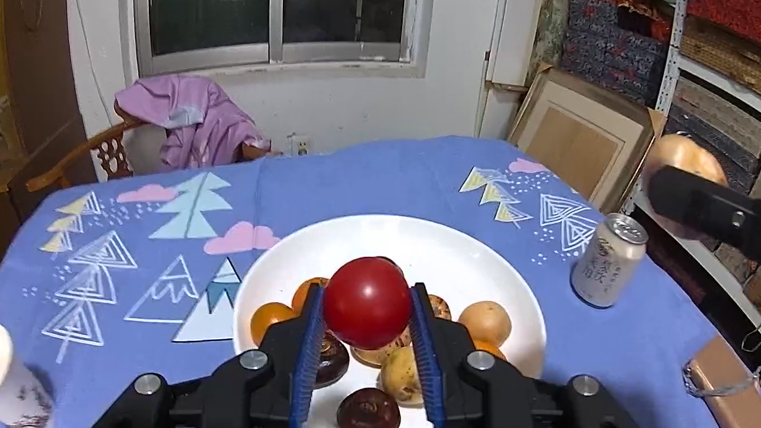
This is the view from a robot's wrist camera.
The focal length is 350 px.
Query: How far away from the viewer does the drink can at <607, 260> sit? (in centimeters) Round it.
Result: About 29 centimeters.
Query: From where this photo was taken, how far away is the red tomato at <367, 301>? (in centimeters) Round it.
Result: About 11 centimeters.
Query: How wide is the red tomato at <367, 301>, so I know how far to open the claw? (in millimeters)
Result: About 28 millimeters.
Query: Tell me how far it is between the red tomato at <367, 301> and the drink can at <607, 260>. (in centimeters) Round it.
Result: About 31 centimeters.
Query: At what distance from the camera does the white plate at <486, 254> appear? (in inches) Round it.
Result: About 13 inches.
